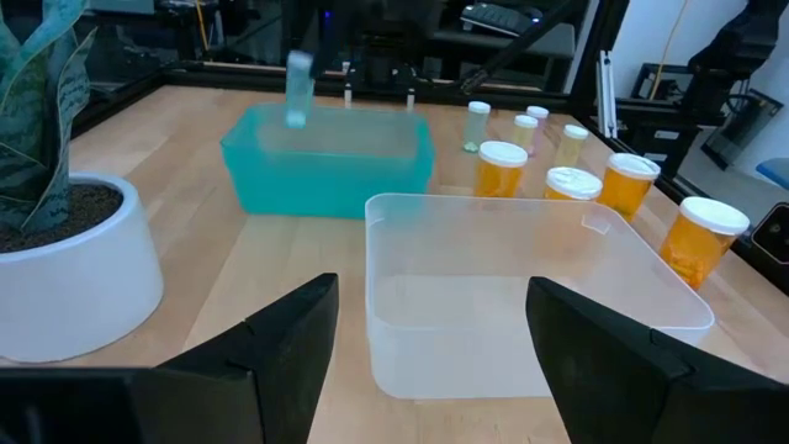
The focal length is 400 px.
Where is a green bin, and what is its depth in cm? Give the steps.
Location: (327, 167)
Edge pixels: (225, 157), (433, 165)
Size in the image = sqrt((433 - 225)^2 + (165 - 157)^2) = 208 px
Actual size: about 18.1 cm
Depth = focal length * actual size / size in the image = 400 * 18.1 / 208 = 34.8 cm
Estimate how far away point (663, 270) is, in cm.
24.8
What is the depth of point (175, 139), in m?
0.51
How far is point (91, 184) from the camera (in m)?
0.27
